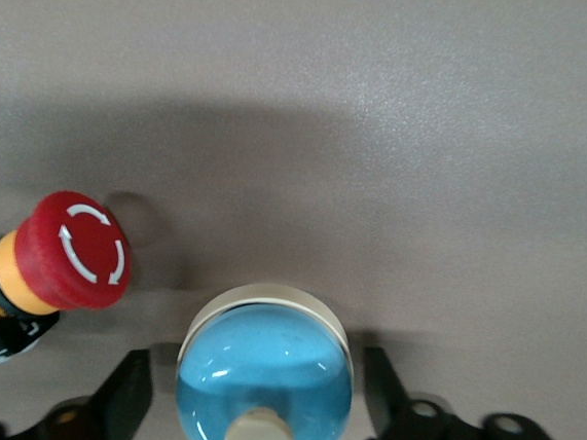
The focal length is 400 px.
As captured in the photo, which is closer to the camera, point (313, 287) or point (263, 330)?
point (263, 330)

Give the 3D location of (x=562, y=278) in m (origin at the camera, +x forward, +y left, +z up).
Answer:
(0.148, -0.099, -0.021)

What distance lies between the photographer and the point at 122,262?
135 mm

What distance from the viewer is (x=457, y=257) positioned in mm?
145

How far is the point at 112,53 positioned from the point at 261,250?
3.26 inches

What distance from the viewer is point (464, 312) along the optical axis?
0.492ft

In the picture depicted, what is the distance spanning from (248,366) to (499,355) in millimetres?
99

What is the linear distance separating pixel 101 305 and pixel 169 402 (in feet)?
0.190

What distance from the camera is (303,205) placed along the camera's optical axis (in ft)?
0.459

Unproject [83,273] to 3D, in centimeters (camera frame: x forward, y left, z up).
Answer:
(11.6, 6.2, -1.6)

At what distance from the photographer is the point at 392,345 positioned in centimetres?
15.3

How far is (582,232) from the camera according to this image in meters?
0.144

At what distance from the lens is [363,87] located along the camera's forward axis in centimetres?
13.2

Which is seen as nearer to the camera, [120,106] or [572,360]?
[120,106]

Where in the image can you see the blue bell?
(266, 376)

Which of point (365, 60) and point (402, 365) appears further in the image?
point (402, 365)

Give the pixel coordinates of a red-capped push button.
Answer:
(70, 253)

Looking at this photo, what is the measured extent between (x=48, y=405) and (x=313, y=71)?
0.535 ft

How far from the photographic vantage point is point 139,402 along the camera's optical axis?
13.9 centimetres
